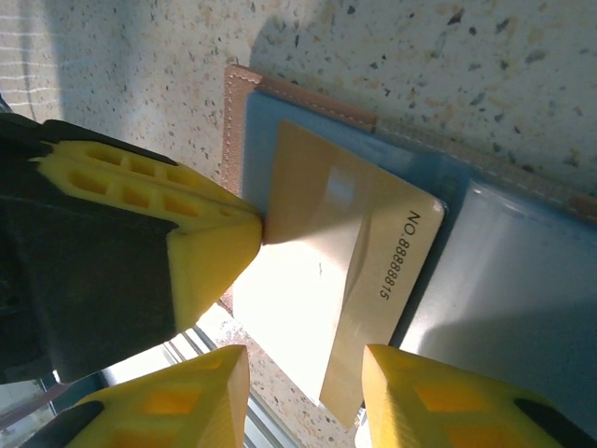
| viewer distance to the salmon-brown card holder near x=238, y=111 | 0.127 metres |
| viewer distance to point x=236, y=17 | 0.115 metres |
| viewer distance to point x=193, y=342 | 0.230 metres |
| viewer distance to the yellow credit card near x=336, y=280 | 0.102 metres |
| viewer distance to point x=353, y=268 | 0.096 metres |
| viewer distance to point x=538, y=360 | 0.072 metres |
